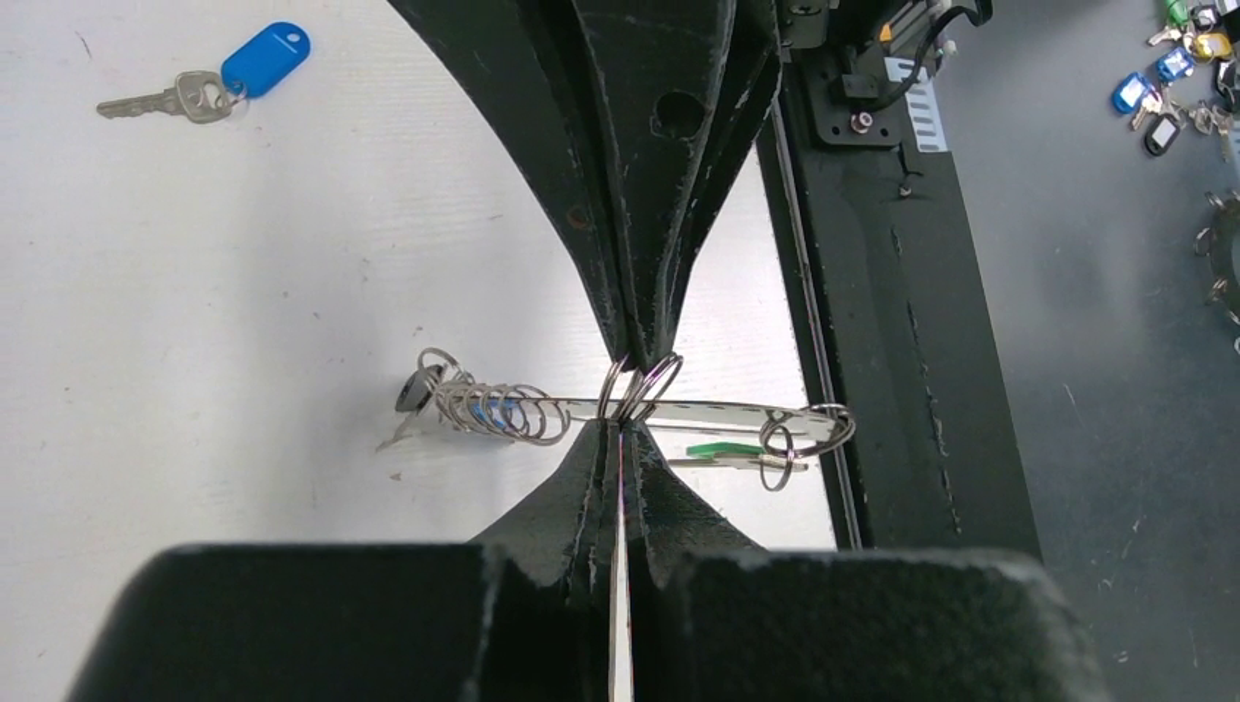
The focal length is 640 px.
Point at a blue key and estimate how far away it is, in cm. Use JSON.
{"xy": [272, 51], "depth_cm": 31.0}
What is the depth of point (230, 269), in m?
0.29
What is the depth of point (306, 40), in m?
0.32
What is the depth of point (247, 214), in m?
0.30
